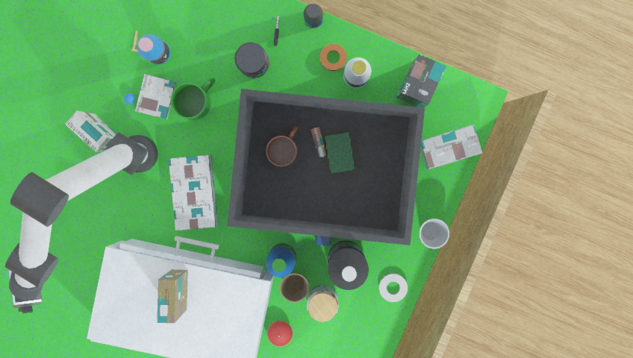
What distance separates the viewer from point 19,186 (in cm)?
166.5

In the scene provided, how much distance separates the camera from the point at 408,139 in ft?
7.524

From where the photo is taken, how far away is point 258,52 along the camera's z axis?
7.321ft

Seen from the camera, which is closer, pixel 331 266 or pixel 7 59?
pixel 331 266

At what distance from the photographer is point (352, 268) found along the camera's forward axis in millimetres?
2040

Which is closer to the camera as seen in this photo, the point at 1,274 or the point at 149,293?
the point at 149,293

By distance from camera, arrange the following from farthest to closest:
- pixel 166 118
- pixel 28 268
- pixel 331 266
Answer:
pixel 166 118
pixel 331 266
pixel 28 268

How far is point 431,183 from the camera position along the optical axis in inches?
92.32

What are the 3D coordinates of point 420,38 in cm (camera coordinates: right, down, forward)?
(32.7, -44.2, 308.1)

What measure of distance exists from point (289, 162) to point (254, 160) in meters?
0.118

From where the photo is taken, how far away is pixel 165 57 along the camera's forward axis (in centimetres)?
229.5

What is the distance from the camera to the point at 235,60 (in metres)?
2.234

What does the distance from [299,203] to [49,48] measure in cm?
70.3

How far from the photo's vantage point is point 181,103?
2.342m

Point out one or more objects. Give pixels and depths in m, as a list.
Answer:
- mug (282, 149): 2.339 m
- can (251, 60): 2.232 m

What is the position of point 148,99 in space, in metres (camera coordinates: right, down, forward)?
(-0.398, -0.188, 2.319)

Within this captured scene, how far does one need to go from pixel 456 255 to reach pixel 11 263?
1.072 m

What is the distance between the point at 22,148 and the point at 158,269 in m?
0.478
